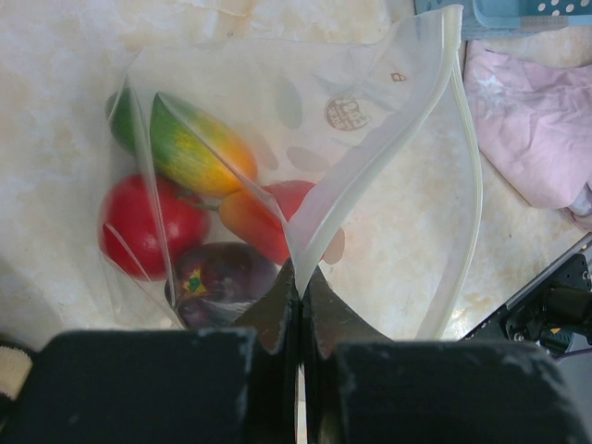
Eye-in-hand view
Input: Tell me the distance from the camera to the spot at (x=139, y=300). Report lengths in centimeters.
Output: Approximately 31.2 centimeters.
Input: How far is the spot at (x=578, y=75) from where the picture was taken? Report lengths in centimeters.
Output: Approximately 50.6 centimeters.
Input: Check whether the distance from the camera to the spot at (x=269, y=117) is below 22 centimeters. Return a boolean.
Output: False
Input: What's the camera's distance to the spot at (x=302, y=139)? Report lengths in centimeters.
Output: Approximately 37.1 centimeters.
